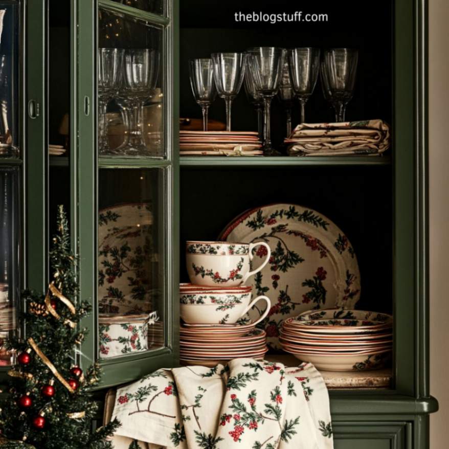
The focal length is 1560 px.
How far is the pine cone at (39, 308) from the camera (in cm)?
270.2
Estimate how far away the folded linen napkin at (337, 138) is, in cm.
313.0
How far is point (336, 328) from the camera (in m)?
3.113
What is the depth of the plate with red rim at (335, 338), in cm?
310.5
